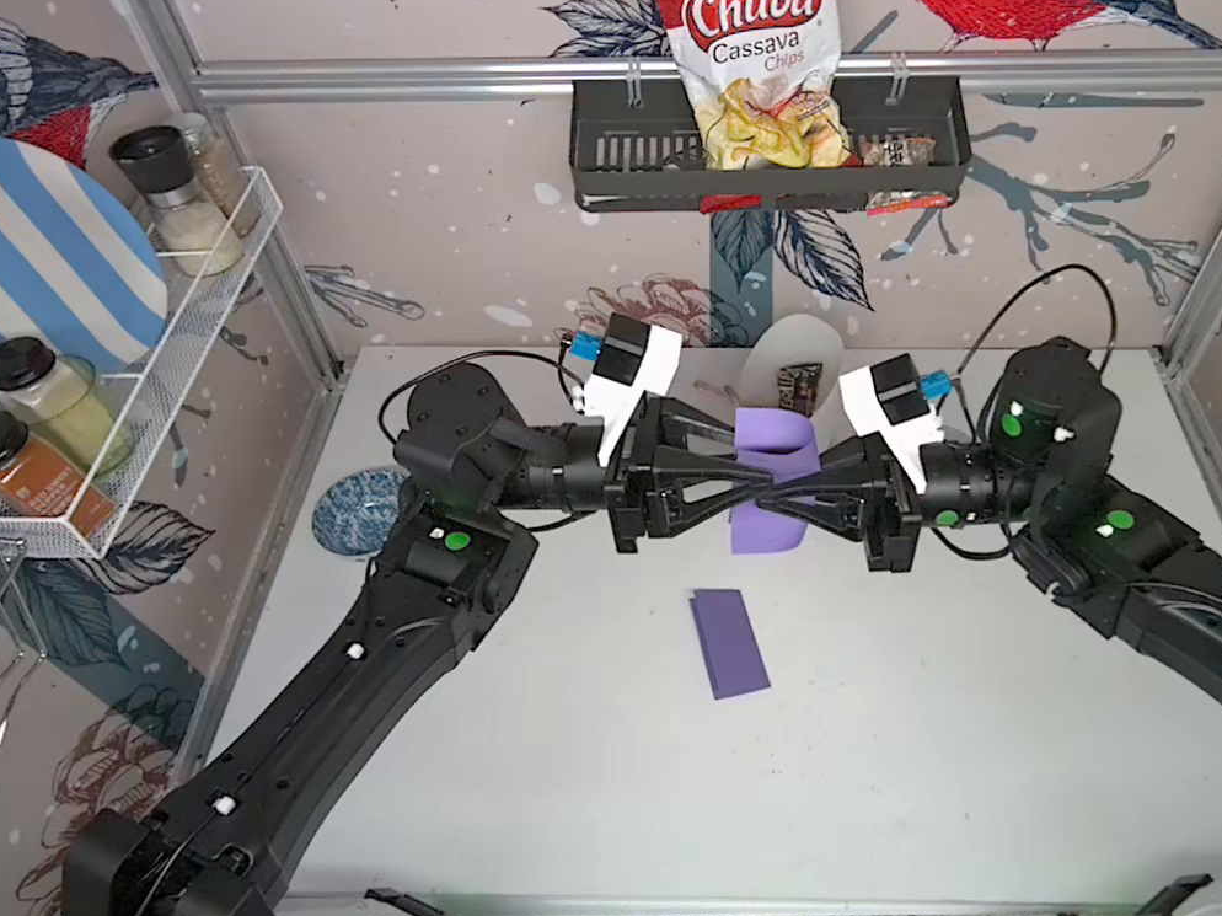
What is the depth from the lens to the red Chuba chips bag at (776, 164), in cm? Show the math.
Opposite edges: (706, 169), (847, 159)
Physical size: about 14.3 cm
Size in pixels = sqrt((847 - 706)^2 + (169 - 159)^2) = 141 px
Focal length: about 890 px
Depth = focal length * physical size / size in pixels = 890 * 14.3 / 141 = 90.3 cm
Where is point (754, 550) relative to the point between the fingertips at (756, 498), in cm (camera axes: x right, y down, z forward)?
0.0, 3.9, 2.5
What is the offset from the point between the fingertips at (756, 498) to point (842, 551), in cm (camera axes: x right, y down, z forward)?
6.0, 3.7, 0.4
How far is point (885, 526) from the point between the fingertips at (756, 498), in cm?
9.0
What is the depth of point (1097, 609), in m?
0.55
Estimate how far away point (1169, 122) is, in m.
1.05
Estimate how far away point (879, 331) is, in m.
1.25
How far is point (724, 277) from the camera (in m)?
1.21
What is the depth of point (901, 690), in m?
0.94
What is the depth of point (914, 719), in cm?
91.6
